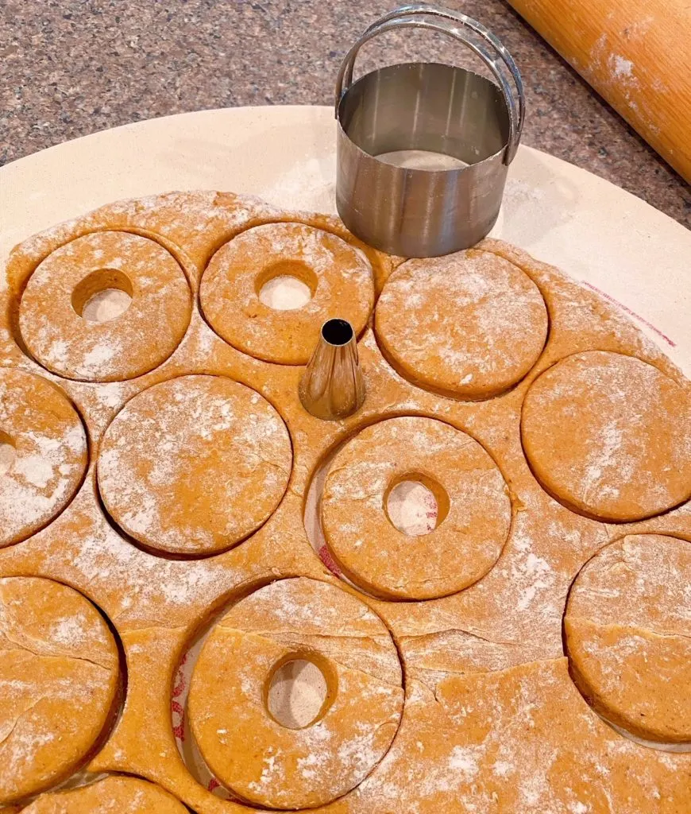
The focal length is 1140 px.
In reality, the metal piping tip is 1 inch wide.
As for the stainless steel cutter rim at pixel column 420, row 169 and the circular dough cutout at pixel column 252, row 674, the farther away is the stainless steel cutter rim.
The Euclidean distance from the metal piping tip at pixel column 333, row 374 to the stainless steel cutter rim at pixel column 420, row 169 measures 4 inches.
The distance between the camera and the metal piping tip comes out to 17 inches.
